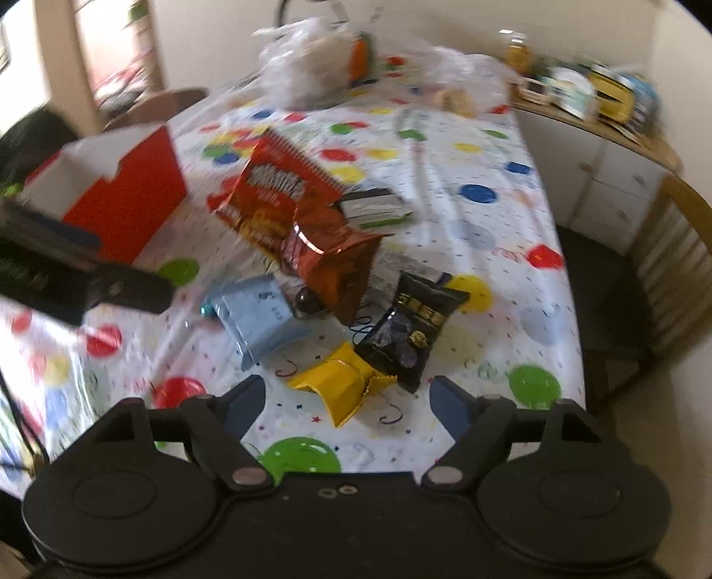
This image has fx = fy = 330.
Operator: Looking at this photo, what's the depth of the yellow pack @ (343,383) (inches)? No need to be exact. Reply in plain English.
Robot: The depth is 8in.
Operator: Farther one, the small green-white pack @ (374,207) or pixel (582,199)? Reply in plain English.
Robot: The more distant is pixel (582,199).
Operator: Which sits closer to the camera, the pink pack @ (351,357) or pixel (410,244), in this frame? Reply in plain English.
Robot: No pink pack in view, so I can't say.
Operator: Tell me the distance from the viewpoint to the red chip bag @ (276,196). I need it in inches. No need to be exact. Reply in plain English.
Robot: Somewhere near 11in.
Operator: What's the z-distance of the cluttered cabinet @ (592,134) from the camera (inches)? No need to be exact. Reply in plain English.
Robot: Around 24in.
